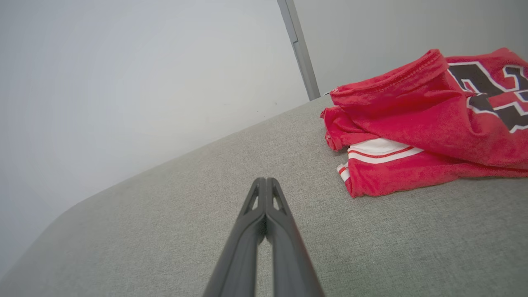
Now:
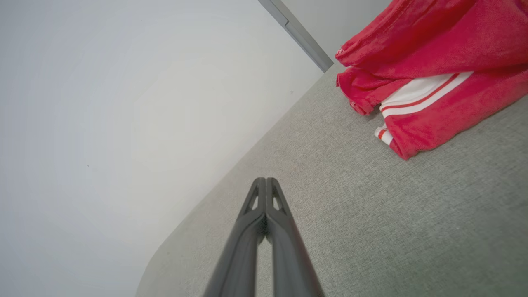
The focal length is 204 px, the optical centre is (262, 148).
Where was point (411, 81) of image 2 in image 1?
[378, 138]
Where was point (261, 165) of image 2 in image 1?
[226, 159]
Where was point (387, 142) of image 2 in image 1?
[344, 179]
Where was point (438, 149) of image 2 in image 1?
[379, 198]
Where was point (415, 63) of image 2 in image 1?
[387, 126]
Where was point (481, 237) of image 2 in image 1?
[388, 274]
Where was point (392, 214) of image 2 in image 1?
[328, 237]
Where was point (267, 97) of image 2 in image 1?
[252, 99]
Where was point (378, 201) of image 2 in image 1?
[320, 223]
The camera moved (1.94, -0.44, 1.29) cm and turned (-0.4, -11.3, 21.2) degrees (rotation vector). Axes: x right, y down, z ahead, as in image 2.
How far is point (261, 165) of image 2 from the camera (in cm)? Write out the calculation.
Match in image 1: (226, 159)
Lens distortion: small
Corrected for the turn = (226, 159) rotated by (0.4, 11.3, -21.2) degrees = (272, 162)
Disparity in x = 272 - 261 = 11 px
Pixels from centre = 272 - 262 = 10 px
Depth = (focal length * move right - pixels from centre * move ahead) / disparity = (204 * 1.94 - 10 * 1.29) / 11 = (395.76 - 12.9) / 11 = 382.86 / 11 = 34.8 cm
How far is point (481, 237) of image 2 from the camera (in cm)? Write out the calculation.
Match in image 1: (388, 274)
Lens distortion: too large to triangulate
Depth ≈ 11.1 cm
